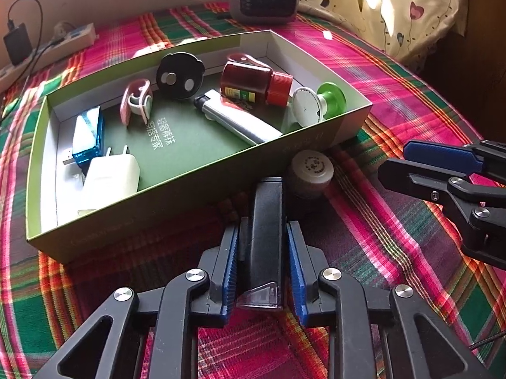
**Question:** Let me know whether the round cap at pixel column 310, row 171 exceeds 0.05m in width.
Options: No | Yes
**Answer:** No

**Question:** What's the spatial distance between the round cap at pixel column 310, row 171 and the plaid bench at pixel column 397, row 121?
Options: 0.615m | 0.296m | 1.275m | 0.143m
**Answer:** 0.143m

**Question:** Find the distance between the green box at pixel column 168, row 210 and the camera.
Options: 0.197m | 0.545m | 0.119m | 0.328m
**Answer:** 0.119m

